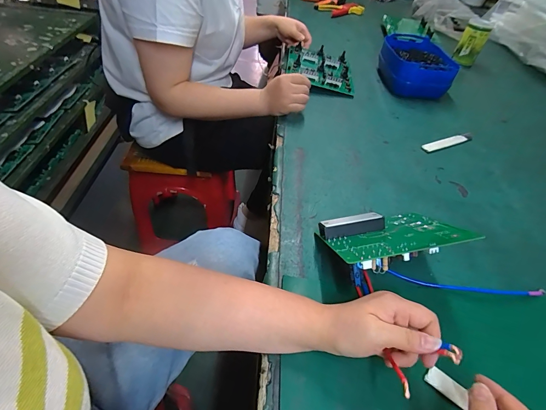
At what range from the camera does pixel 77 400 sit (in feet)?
0.78

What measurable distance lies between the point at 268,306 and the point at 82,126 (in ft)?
4.08

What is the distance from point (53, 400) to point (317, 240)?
1.067 feet

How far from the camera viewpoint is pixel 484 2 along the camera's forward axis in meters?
1.40

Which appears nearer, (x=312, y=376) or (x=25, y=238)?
(x=25, y=238)

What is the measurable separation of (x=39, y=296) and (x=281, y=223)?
0.29 m

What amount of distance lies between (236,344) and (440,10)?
1295mm

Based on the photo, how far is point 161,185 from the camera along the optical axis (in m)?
0.92

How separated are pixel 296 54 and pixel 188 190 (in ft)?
1.57

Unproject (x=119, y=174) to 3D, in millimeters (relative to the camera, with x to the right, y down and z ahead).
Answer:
(-741, -147, 1511)

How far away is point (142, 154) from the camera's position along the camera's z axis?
0.87 metres

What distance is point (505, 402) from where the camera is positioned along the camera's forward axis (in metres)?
0.27

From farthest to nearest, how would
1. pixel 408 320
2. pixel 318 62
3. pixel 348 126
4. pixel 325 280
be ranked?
pixel 318 62 > pixel 348 126 > pixel 325 280 > pixel 408 320

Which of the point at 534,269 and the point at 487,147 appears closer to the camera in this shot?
the point at 534,269

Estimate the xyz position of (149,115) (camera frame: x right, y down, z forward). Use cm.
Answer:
(-29.0, -21.1, 73.8)

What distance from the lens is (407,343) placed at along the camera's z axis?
0.29 metres

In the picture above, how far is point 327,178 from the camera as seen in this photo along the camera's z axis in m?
0.55

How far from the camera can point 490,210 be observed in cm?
52.0

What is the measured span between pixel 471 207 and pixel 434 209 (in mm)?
66

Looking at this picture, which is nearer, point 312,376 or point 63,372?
point 63,372

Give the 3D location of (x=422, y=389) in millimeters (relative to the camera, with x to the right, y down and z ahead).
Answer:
(156, 193, 327)

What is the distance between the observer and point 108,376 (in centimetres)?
39.4

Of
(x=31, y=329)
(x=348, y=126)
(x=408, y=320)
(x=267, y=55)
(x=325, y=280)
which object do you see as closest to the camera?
(x=31, y=329)
